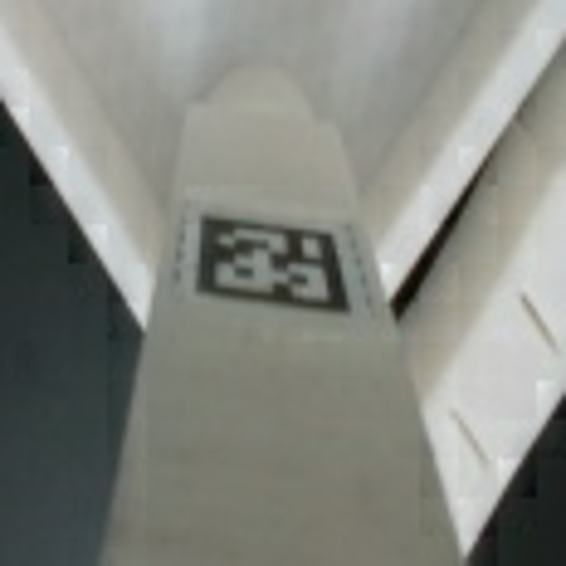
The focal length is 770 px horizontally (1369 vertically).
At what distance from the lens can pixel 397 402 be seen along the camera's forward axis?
0.286 feet

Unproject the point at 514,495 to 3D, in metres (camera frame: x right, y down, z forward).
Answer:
(0.060, 0.031, 0.207)

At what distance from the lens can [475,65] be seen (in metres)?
0.17

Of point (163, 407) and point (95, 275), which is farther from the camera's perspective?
point (95, 275)

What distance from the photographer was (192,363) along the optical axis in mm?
87

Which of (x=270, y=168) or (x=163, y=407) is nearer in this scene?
(x=163, y=407)

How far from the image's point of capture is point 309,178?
140 millimetres

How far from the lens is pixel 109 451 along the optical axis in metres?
0.20

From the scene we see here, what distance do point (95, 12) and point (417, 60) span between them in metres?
0.08

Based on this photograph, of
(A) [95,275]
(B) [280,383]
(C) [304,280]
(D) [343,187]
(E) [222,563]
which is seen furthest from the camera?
(A) [95,275]

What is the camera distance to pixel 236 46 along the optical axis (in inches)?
7.11

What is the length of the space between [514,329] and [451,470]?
0.073 ft

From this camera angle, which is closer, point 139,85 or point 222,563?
point 222,563

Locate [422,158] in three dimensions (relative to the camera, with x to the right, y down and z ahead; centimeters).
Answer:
(3.0, -1.5, 16.9)

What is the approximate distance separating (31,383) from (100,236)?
5.0cm

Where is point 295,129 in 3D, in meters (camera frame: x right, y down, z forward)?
(0.003, -0.018, 0.159)

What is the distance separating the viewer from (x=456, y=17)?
180 millimetres

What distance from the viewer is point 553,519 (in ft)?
0.68

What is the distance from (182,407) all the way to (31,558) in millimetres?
144

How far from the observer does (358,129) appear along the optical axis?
18.4 centimetres

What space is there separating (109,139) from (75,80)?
0.01 meters

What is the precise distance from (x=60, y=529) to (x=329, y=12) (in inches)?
4.15

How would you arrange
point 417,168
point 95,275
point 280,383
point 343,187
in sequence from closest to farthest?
point 280,383 → point 343,187 → point 417,168 → point 95,275
